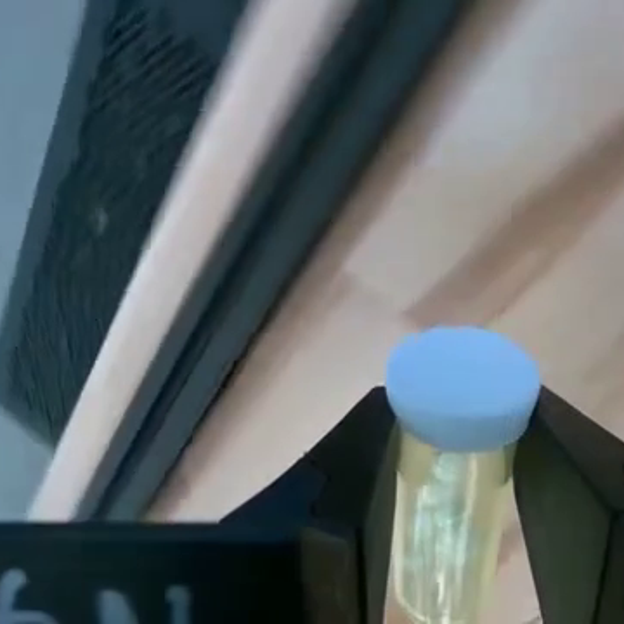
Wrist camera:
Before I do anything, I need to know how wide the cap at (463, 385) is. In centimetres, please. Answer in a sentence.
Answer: From the image, the width of the cap at (463, 385) is estimated at 2.5 cm.
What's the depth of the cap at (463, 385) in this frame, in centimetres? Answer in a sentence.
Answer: The cap at (463, 385) lies at roughly 9.3 cm from the camera.
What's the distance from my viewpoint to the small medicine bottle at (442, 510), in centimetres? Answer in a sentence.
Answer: Looking through the camera, the small medicine bottle at (442, 510) is about 9.9 cm away.
